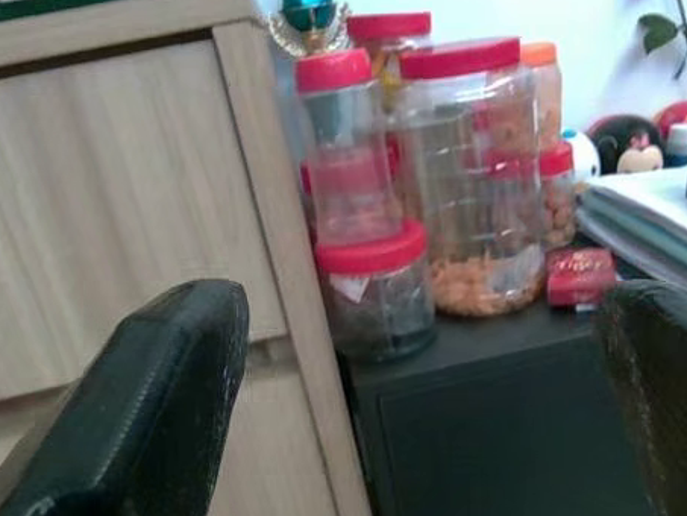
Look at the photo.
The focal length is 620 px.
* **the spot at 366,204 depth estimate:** 0.547 m
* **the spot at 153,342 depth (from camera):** 0.073 m
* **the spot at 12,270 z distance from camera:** 0.291 m
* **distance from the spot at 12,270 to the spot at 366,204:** 0.313 m
